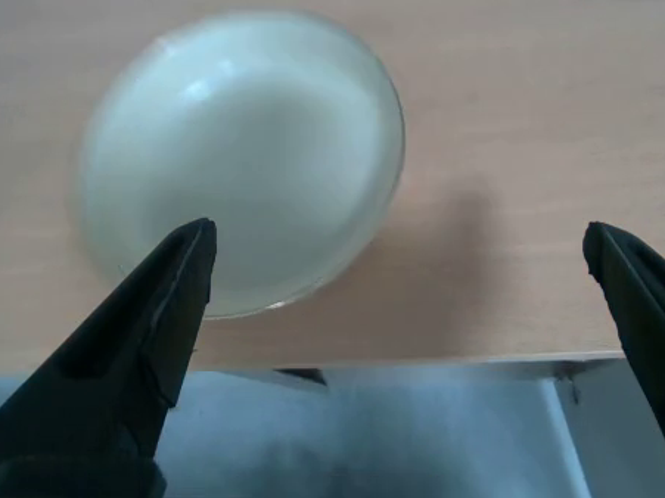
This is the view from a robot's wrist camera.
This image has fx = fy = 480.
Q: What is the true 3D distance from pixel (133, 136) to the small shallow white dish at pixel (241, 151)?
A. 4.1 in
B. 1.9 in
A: B. 1.9 in
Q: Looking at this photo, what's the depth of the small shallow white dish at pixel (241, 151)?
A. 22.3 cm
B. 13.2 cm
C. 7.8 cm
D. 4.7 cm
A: A. 22.3 cm
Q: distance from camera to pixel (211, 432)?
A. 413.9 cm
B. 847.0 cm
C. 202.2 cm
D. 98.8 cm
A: D. 98.8 cm
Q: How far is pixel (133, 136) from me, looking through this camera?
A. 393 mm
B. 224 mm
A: B. 224 mm
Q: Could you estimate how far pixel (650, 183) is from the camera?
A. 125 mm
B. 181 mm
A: B. 181 mm
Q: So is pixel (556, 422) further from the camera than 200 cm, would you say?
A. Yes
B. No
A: B. No
